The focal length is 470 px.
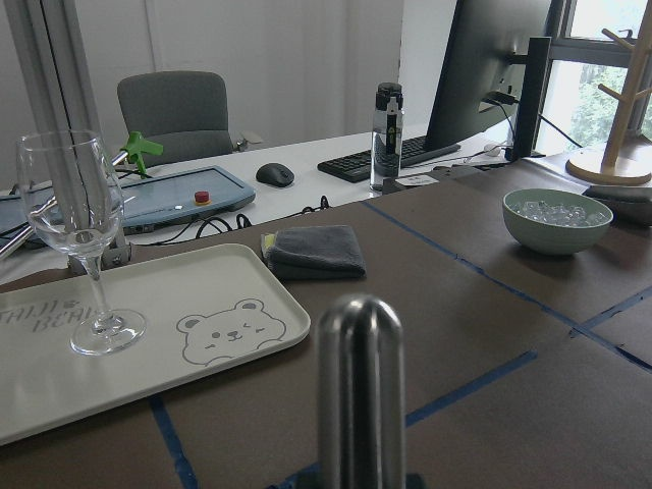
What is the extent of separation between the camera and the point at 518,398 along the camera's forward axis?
400mm

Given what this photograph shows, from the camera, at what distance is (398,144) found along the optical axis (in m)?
1.055

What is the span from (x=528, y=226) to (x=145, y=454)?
1.627ft

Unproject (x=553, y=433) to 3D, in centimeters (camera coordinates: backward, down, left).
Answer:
(-36.8, 14.5, -17.7)

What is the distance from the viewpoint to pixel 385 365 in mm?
99

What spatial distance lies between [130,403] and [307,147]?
3.723 feet

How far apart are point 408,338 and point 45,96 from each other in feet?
1.441

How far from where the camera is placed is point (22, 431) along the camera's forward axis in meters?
0.352

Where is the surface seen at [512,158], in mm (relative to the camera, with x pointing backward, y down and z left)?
(-1075, -202, -423)

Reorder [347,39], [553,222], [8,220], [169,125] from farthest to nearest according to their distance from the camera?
[347,39], [169,125], [8,220], [553,222]

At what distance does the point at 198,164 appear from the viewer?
1.263m

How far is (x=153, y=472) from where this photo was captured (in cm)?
33.6

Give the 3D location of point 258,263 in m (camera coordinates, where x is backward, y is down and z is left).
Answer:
(-0.583, 0.020, 0.084)

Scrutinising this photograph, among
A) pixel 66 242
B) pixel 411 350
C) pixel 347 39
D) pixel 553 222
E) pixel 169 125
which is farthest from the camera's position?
pixel 347 39

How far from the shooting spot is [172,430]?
36.9cm

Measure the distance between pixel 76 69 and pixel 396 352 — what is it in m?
0.507

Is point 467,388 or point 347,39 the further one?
point 347,39

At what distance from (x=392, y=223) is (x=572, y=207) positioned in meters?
0.246

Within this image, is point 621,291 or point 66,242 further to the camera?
point 621,291

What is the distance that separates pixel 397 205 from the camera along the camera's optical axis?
77.3 centimetres

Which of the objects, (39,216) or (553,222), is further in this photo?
(553,222)

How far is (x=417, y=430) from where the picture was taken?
370mm

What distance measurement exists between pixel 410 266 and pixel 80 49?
43.5cm
